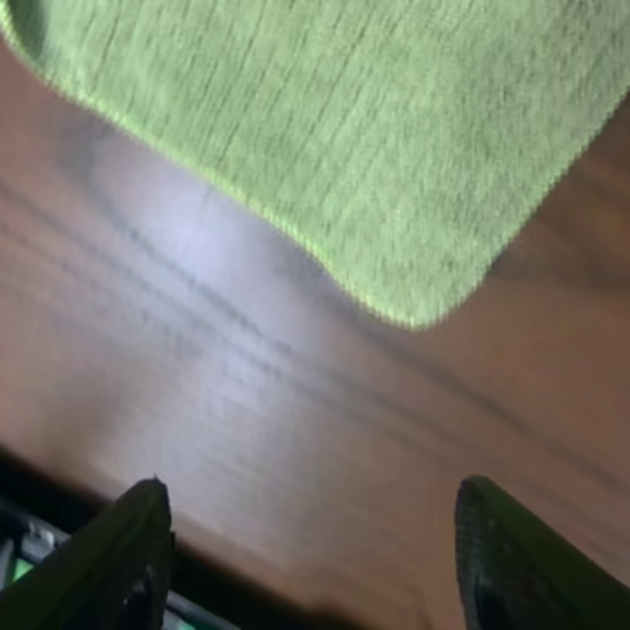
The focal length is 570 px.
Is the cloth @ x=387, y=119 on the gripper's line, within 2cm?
no

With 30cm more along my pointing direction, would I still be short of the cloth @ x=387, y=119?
no

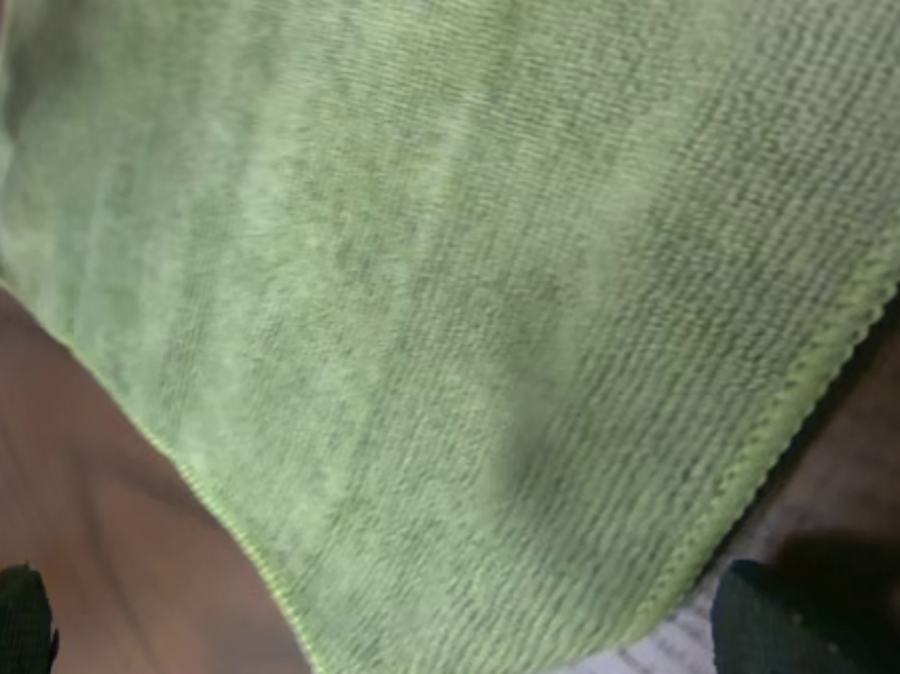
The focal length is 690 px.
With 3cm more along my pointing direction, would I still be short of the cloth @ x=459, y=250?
yes

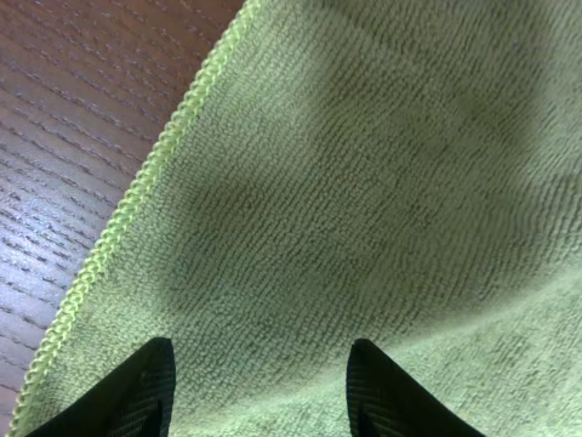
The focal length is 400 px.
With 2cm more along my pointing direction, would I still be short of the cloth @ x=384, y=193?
yes

